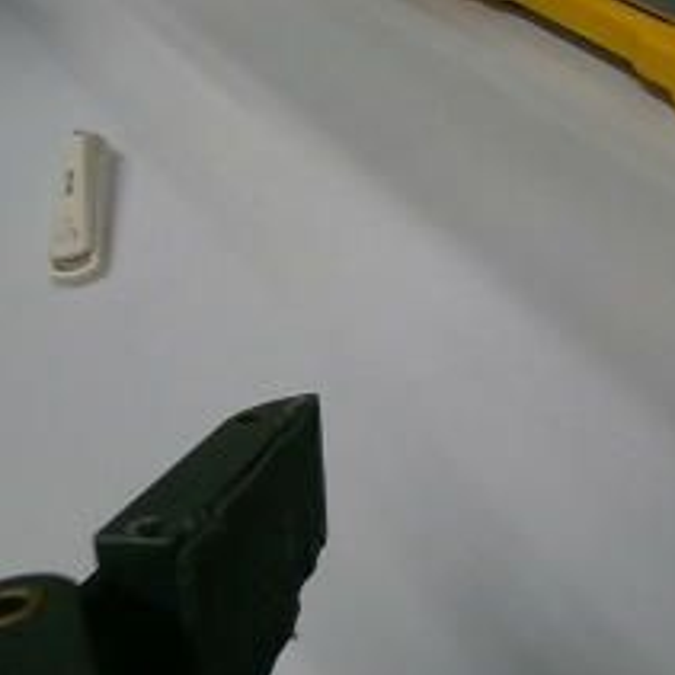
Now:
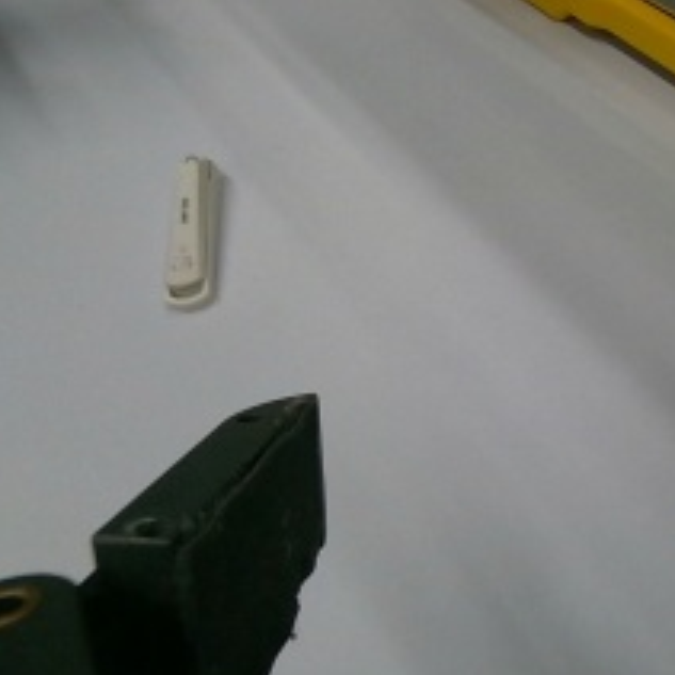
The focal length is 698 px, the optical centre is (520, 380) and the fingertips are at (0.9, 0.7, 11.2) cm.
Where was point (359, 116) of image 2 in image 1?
[259, 90]
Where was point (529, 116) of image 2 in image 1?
[436, 84]
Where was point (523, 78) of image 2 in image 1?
[429, 49]
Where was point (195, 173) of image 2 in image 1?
[81, 146]
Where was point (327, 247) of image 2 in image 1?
[227, 216]
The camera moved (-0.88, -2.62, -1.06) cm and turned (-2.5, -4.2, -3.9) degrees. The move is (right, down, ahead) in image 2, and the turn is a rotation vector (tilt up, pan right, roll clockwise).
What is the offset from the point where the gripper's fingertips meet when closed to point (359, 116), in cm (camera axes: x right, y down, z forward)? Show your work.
Match in image 1: (259, 90)
Lens distortion: small
Without the rotation = (259, 90) rotated by (2.5, 4.2, 3.9) degrees = (332, 45)
Shift in y = 45 - 116 = -71 px
Pixels from centre = 45 - 380 = -335 px
Depth = (focal length · move down - pixels from centre · move ahead) / shift = (698 · (-2.62) - (-335) · (-1.06)) / (-71) = (-1828.76 - 355.1) / (-71) = -2183.86 / (-71) = 30.8 cm
Right of the camera = (x - centre x) · depth / focal length = (359 - 520) · 30.8 / 698 = -7.1 cm
Down from the camera = (y - centre y) · depth / focal length = (116 - 380) · 30.8 / 698 = -11.6 cm
Offset = (right, down, depth) - fingertips = (-7.1, -11.6, 30.8) - (0.9, 0.7, 11.2) = (-8.0, -12.3, 19.6) cm
If I closed now, would that point be between the fingertips? no
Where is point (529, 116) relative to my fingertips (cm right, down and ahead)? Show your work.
Match in image 1: (436, 84)
Lens distortion: small
Without the rotation = (436, 84) rotated by (2.5, 4.2, 3.9) degrees = (508, 46)
Shift in y = 46 - 116 = -70 px
Pixels from centre = 46 - 380 = -334 px
Depth = (focal length · move down - pixels from centre · move ahead) / shift = (698 · (-2.62) - (-334) · (-1.06)) / (-70) = (-1828.76 - 354.04) / (-70) = -2182.8 / (-70) = 31.2 cm
Right of the camera = (x - centre x) · depth / focal length = (529 - 520) · 31.2 / 698 = 0.4 cm
Down from the camera = (y - centre y) · depth / focal length = (116 - 380) · 31.2 / 698 = -11.8 cm
Offset = (right, down, depth) - fingertips = (0.4, -11.8, 31.2) - (0.9, 0.7, 11.2) = (-0.5, -12.5, 20.0) cm
If I closed now, would that point be between the fingertips? no
